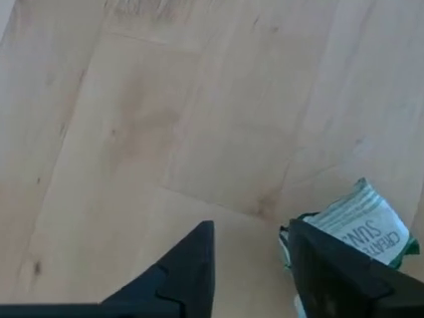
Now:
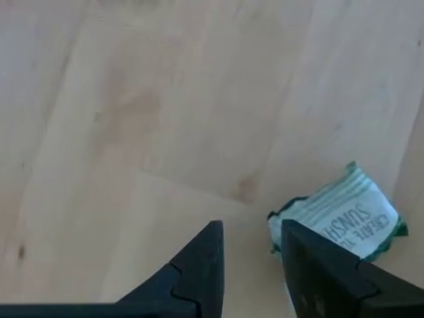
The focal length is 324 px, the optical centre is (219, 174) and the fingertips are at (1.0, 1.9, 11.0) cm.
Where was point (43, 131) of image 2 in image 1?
[58, 146]
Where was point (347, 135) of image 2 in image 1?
[368, 151]
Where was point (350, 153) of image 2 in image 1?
[371, 169]
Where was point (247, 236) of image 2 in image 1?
[261, 251]
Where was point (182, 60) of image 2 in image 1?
[200, 75]
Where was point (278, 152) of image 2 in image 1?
[296, 168]
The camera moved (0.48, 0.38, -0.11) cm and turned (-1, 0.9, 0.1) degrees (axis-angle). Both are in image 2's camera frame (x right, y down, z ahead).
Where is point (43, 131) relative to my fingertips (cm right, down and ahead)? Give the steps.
Match in image 1: (58, 146)
Lens distortion: small
Without the rotation = (58, 146) rotated by (1, -0.9, -0.1) degrees = (51, 140)
Disparity in y = 140 - 131 = 9 px, too small to triangulate
Depth ≈ 13.4 cm
Right of the camera = (x - centre x) × depth / focal length = (43 - 219) × 13.4 / 324 = -7.3 cm
Down from the camera = (y - centre y) × depth / focal length = (131 - 174) × 13.4 / 324 = -1.8 cm
From the fingertips = (right, down, depth) - fingertips = (-7.3, -1.8, 13.4) - (1.0, 1.9, 11.0) = (-8.3, -3.7, 2.4) cm
Would the fingertips close on that exact spot? no
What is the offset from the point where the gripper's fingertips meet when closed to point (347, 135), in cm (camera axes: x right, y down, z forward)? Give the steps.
Match in image 1: (368, 151)
Lens distortion: small
Without the rotation = (368, 151) rotated by (1, -0.9, -0.1) degrees = (362, 145)
Disparity in x = 362 - 347 = 15 px
Pixels from centre = 362 - 219 = 143 px
Depth = (focal length × move right - pixels from centre × move ahead) / disparity = (324 × 0.48 - 143 × (-0.11)) / 15 = (155.52 - (-15.73)) / 15 = 171.25 / 15 = 11.4 cm
Right of the camera = (x - centre x) × depth / focal length = (347 - 219) × 11.4 / 324 = 4.5 cm
Down from the camera = (y - centre y) × depth / focal length = (135 - 174) × 11.4 / 324 = -1.4 cm
From the fingertips = (right, down, depth) - fingertips = (4.5, -1.4, 11.4) - (1.0, 1.9, 11.0) = (3.5, -3.3, 0.4) cm
Would the fingertips close on that exact spot? no
